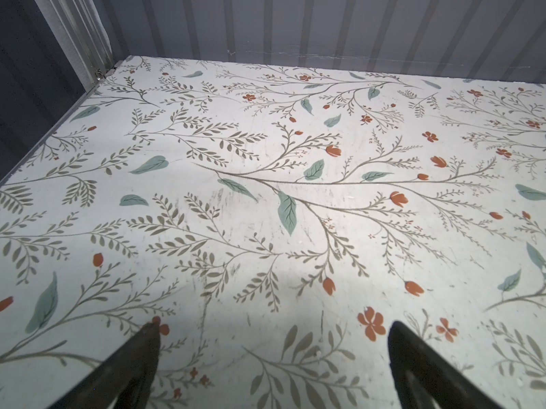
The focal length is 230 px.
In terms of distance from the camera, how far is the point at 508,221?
0.190m

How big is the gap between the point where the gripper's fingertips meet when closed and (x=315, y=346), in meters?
0.051

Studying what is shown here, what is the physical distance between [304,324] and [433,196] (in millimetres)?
157

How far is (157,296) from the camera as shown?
14.3cm

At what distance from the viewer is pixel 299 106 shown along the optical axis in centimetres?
28.0

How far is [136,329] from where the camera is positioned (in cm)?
13.2

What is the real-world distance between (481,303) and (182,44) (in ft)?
1.490

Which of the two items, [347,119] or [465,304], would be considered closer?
[465,304]

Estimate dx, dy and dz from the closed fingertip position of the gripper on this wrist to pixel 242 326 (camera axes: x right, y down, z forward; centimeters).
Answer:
(-1.7, 1.6, 4.1)

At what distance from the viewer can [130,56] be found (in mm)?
335

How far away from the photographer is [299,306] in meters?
0.143

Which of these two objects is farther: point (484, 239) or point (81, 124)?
point (81, 124)

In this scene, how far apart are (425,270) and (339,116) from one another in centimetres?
18.0

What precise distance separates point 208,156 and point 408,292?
0.191 m

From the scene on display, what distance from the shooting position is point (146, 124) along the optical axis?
0.245 metres

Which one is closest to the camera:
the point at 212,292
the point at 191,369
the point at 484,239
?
the point at 191,369

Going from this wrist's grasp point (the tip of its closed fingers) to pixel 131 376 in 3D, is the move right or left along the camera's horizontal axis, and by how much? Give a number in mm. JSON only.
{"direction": "left", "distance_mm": 46}

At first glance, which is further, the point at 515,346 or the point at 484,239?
the point at 484,239

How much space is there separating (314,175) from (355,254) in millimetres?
77

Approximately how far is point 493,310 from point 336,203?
118 mm

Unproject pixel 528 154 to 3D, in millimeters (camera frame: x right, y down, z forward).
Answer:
(273, -50, 244)

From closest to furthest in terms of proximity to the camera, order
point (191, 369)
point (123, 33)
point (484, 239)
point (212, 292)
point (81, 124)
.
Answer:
point (191, 369)
point (212, 292)
point (484, 239)
point (81, 124)
point (123, 33)

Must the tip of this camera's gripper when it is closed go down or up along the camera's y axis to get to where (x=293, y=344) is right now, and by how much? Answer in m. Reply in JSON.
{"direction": "down", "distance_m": 0.023}

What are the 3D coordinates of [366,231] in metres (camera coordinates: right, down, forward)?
(0.073, 0.020, 0.178)

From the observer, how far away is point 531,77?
0.380 meters

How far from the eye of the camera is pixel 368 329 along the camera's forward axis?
5.41 inches

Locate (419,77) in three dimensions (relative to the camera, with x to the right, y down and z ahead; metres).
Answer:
(0.216, -0.175, 0.339)
